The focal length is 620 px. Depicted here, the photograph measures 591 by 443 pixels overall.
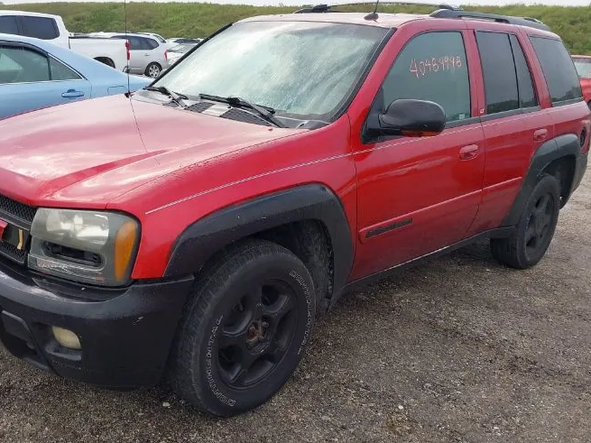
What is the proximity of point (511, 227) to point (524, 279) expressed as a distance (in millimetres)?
441

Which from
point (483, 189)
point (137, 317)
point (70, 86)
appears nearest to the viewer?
point (137, 317)

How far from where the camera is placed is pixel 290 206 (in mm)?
2538

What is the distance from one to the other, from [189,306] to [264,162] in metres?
0.65

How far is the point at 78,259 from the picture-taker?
2.17 metres

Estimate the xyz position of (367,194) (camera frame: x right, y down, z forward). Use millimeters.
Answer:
(341, -129, 2946)

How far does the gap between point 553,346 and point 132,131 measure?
8.38ft

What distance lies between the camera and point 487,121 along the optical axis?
3.72 metres

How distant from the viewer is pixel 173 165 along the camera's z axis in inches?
91.3

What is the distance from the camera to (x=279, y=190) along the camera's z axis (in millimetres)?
2527

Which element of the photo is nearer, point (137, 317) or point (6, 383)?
point (137, 317)

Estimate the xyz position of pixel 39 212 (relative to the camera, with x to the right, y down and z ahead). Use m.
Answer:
(-0.91, -0.03, 2.17)

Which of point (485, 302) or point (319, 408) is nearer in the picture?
point (319, 408)

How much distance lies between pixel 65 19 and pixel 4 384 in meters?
60.6

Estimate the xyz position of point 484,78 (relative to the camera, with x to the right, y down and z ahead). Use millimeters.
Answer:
(1125, -852, 3737)

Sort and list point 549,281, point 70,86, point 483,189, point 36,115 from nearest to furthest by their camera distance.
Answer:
point 36,115 < point 483,189 < point 549,281 < point 70,86

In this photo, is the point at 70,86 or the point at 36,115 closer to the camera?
the point at 36,115

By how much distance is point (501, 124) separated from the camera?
3.82 m

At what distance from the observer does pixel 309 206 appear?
8.58 feet

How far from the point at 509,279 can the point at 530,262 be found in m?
0.29

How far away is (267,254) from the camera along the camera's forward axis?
251cm

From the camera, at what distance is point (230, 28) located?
3934 millimetres

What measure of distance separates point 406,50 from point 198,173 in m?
1.49
